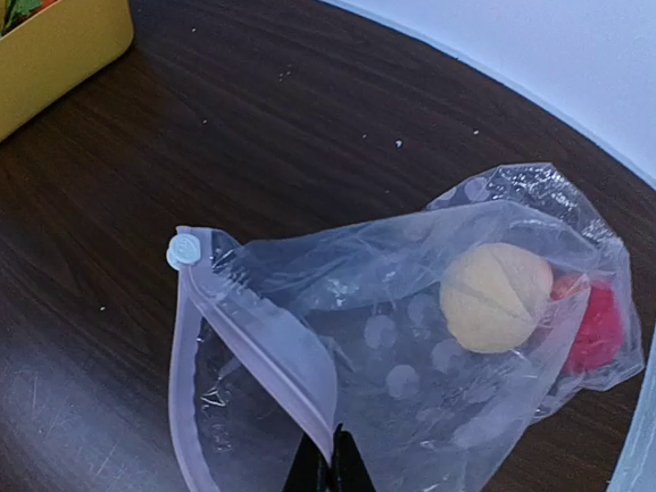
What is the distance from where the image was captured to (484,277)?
236 millimetres

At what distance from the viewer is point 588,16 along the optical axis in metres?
0.285

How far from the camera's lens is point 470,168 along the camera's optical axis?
33.8 cm

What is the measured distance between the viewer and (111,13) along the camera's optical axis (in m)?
0.303

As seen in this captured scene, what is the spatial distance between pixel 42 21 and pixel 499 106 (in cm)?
47.2

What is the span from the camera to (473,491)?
0.745ft

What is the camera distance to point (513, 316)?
0.231m

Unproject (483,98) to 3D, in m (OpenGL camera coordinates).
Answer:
(0.170, 0.161, -0.376)

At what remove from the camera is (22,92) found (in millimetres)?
286

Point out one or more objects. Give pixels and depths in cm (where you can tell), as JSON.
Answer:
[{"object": "zipper strip", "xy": [266, 342]}, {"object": "yellow fruit", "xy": [493, 297], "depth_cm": 23.3}, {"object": "clear zip-top bag", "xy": [414, 348]}]

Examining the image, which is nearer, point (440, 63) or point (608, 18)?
point (608, 18)

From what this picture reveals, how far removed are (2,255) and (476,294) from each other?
404 millimetres

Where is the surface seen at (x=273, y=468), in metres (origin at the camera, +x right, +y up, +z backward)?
(-0.037, -0.150, -0.228)

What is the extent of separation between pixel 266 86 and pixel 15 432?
15.53 inches

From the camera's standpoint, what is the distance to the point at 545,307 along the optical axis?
237 mm

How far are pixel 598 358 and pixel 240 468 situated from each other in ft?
0.892

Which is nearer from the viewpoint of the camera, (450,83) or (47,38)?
(47,38)

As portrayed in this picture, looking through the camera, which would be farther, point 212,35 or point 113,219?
point 212,35
